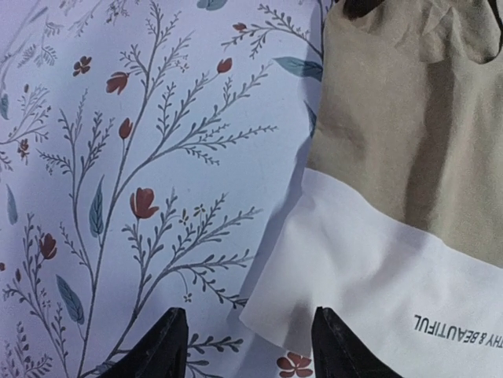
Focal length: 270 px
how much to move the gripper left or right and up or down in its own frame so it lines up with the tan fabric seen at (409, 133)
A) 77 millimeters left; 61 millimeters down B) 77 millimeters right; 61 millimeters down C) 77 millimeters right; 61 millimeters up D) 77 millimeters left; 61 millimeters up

C) 77 millimeters right; 61 millimeters up

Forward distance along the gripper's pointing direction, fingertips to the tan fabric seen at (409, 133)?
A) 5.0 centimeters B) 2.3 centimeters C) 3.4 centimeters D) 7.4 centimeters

A) 5.0 centimeters

